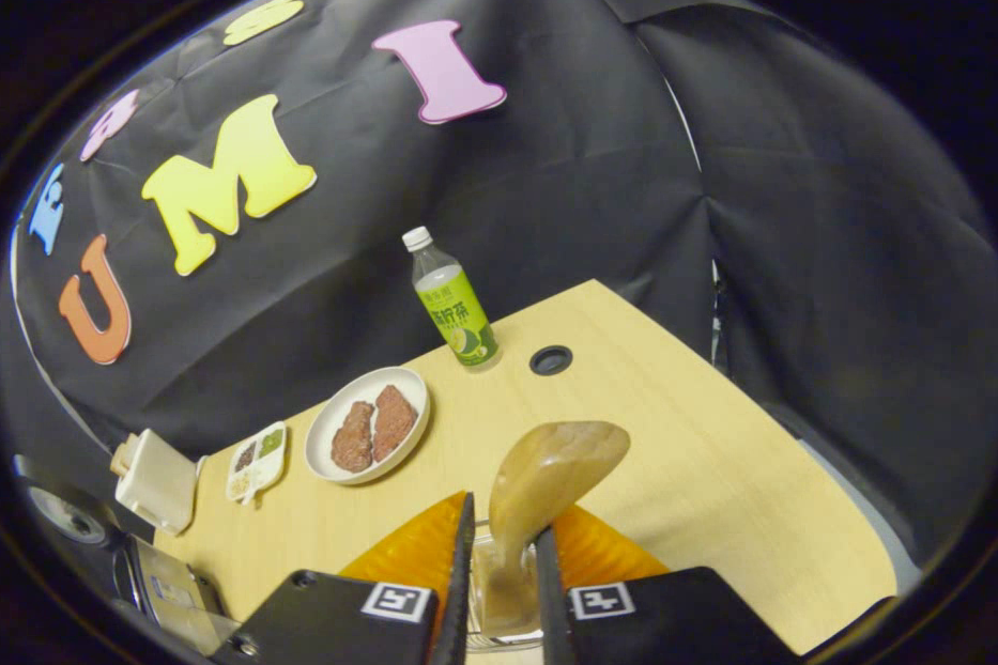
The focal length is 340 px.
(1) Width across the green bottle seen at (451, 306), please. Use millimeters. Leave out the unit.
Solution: 61
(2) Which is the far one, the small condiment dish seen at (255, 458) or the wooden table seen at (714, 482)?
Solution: small condiment dish
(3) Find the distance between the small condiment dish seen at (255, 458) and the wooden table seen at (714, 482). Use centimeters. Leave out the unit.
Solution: 63.6
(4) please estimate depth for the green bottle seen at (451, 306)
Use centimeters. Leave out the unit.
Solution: 38.3
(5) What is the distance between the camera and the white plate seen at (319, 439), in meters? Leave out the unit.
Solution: 0.433
